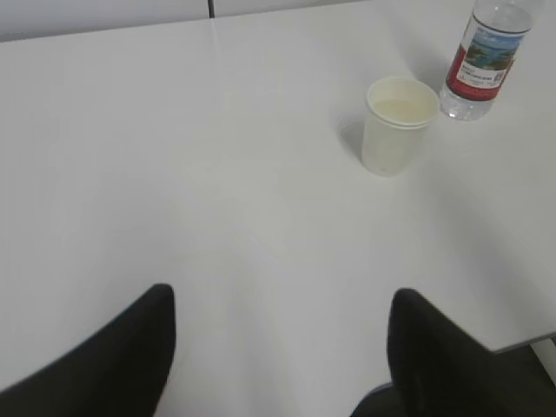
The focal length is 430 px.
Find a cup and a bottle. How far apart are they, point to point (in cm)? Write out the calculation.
Cup: pixel (398, 123), depth: about 39.9 cm
Bottle: pixel (486, 54), depth: about 45.3 cm
Difference in the image plane: about 13.4 cm
Depth difference = 45.3 - 39.9 = 5.4 cm
Straight-line distance = sqrt(difference in the image plane^2 + depth difference^2) = sqrt(13.4^2 + 5.4^2) = 14.4 cm
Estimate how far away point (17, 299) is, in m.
0.359
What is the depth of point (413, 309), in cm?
10.4
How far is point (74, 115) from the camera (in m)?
0.513
